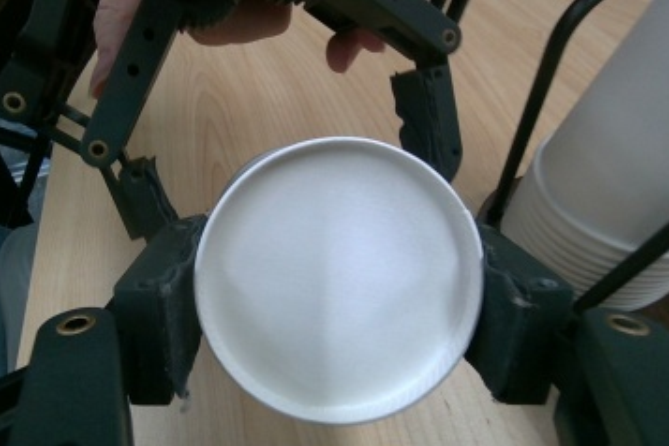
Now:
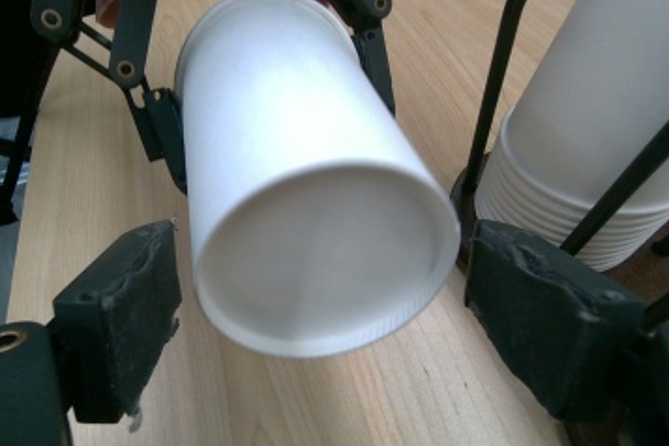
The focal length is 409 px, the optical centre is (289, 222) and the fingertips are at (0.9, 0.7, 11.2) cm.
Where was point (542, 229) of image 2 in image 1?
[574, 266]
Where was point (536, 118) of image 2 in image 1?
[573, 150]
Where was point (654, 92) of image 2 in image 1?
out of view
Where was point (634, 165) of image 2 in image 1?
out of view
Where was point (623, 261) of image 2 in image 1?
[655, 301]
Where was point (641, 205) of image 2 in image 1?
out of view
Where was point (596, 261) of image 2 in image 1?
[629, 300]
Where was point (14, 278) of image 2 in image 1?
[31, 285]
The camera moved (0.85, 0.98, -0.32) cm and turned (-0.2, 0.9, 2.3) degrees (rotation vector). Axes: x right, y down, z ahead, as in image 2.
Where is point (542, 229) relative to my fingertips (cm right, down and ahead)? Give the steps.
Match in image 1: (574, 266)
Lens distortion: small
With the camera's turn undone = (574, 266) rotated by (0.2, -0.9, -2.3) degrees = (566, 253)
Shift in x = 566 − 542 = 24 px
Pixels from centre = 566 − 289 = 277 px
Depth = (focal length × move right − pixels from centre × move ahead) / shift = (409 × 0.85 − 277 × (-0.32)) / 24 = (347.65 − (-88.64)) / 24 = 436.29 / 24 = 18.2 cm
Right of the camera = (x − centre x) × depth / focal length = (542 − 289) × 18.2 / 409 = 11.3 cm
Down from the camera = (y − centre y) × depth / focal length = (229 − 222) × 18.2 / 409 = 0.3 cm
Offset = (right, down, depth) − fingertips = (11.3, 0.3, 18.2) − (0.9, 0.7, 11.2) = (10.4, -0.4, 7.0) cm
Between the fingers? no
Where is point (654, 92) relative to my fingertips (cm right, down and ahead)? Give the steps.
Match in image 1: out of view, so can't triangulate
Estimated depth ≈ 12.2 cm
Right of the camera = (x − centre x) × depth / focal length = (654 − 289) × 12.2 / 409 = 10.9 cm
Down from the camera = (y − centre y) × depth / focal length = (92 − 222) × 12.2 / 409 = -3.9 cm
Offset = (right, down, depth) − fingertips = (10.9, -3.9, 12.2) − (0.9, 0.7, 11.2) = (10.0, -4.6, 1.0) cm
Between the fingers? no
